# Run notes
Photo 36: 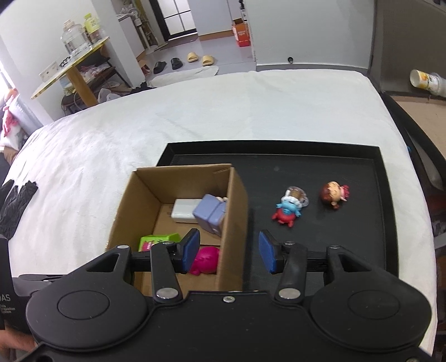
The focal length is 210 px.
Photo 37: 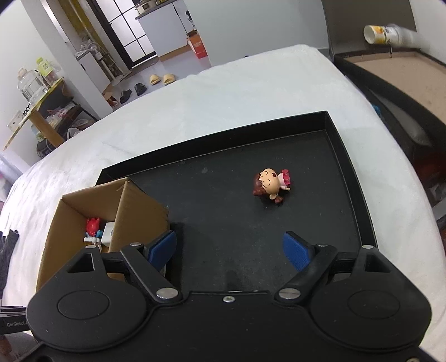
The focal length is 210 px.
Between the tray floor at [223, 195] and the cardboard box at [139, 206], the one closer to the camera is the cardboard box.
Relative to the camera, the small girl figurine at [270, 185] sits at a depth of twenty centimetres.
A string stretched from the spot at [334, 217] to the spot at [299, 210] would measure four centimetres.
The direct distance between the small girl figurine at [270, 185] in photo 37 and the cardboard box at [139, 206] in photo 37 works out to thirteen centimetres.
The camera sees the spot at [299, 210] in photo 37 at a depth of twenty centimetres.
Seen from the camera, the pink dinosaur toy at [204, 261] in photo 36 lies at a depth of twenty-three centimetres.
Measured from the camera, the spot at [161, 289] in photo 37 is six centimetres away.
